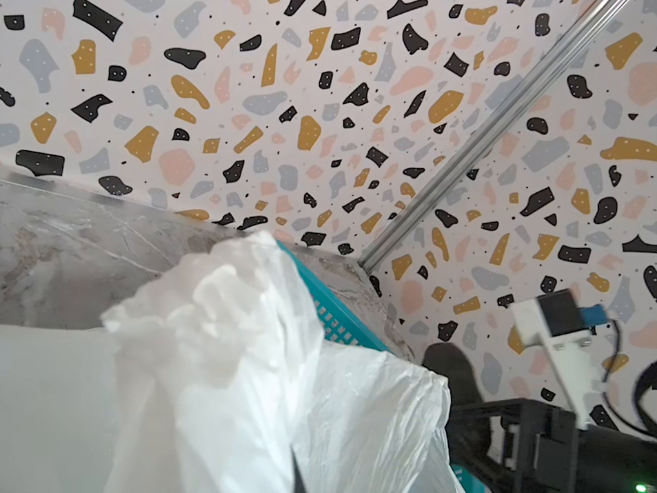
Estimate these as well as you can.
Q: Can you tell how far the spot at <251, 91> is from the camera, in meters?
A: Approximately 0.610m.
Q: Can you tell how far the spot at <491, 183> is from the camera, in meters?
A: Approximately 0.885m.
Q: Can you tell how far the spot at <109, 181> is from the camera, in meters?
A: Approximately 0.605m.
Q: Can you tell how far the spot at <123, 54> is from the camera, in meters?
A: Approximately 0.496m.
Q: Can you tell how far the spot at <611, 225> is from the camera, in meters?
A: Approximately 0.772m.
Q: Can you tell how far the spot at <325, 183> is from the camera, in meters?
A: Approximately 0.809m.
